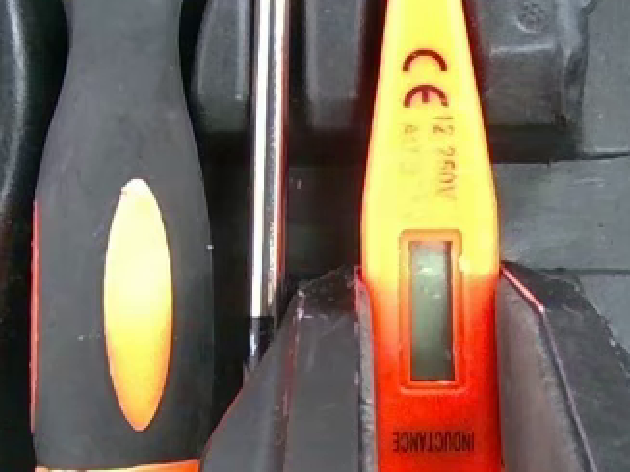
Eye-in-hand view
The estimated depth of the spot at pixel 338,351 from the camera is 3.0in.
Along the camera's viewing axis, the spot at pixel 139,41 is 4.1in out.
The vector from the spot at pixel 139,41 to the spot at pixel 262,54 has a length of 0.6in.
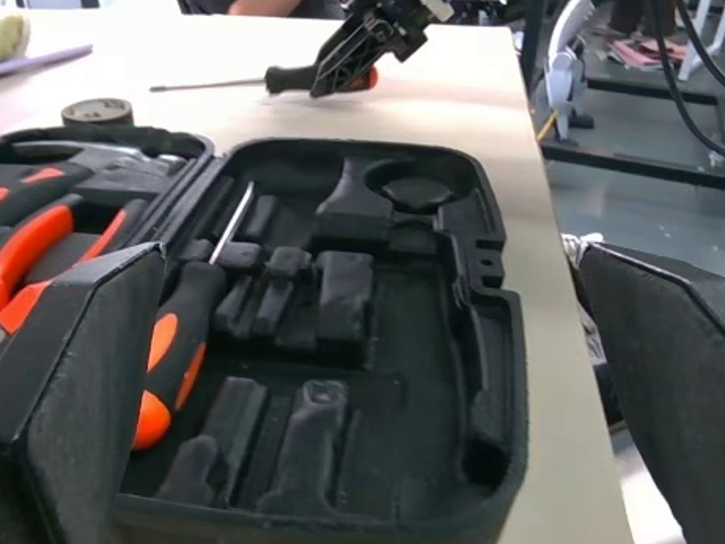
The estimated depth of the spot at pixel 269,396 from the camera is 8.0in.
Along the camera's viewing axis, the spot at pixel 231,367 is 8.9in out.
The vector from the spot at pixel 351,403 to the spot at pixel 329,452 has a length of 1.2in.
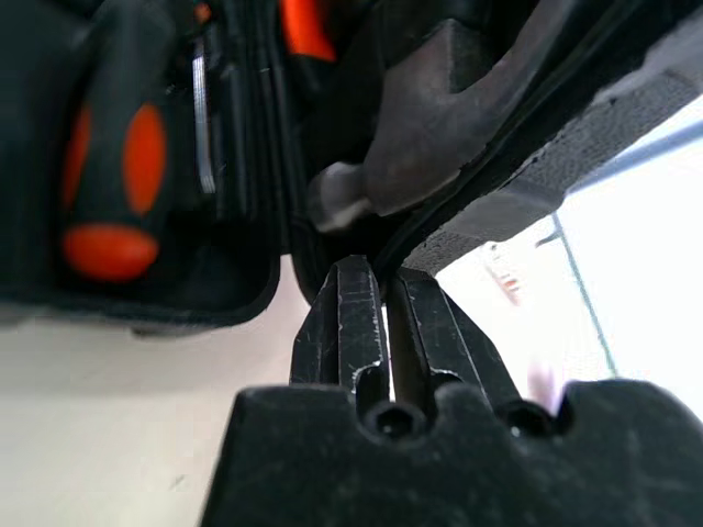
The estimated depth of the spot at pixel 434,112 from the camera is 3.5in.
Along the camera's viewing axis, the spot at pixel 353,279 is 3.5in out.
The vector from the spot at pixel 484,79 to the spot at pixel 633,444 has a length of 2.6in.
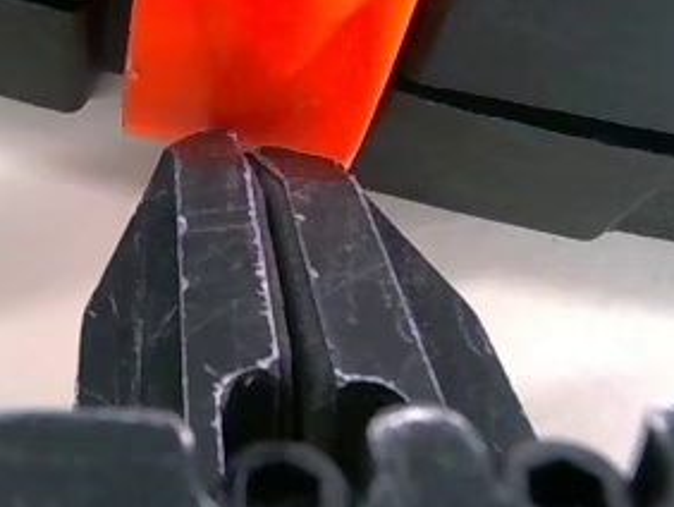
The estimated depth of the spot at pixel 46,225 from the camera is 4.6in.
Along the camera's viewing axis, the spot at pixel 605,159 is 4.5in out.
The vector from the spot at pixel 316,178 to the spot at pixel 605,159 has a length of 1.7in.
